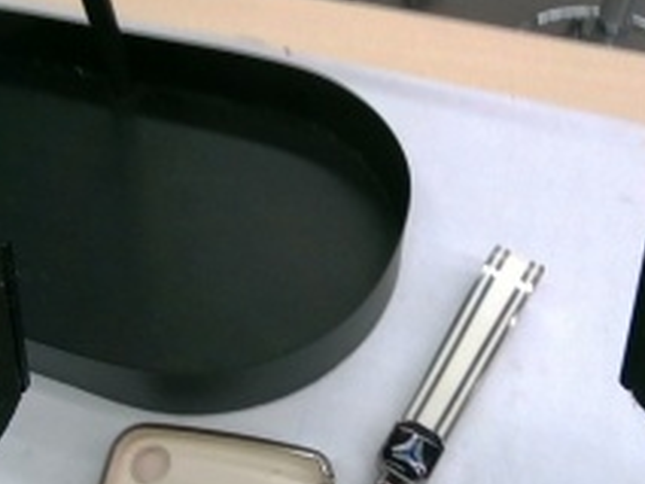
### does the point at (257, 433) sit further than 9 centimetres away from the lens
Yes.

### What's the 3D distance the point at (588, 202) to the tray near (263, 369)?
15.9 centimetres.

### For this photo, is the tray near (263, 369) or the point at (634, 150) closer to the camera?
The tray near (263, 369).

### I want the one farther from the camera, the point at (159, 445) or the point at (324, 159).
The point at (324, 159).

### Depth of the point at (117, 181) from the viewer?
27.9 centimetres.

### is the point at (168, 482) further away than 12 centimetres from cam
Yes.

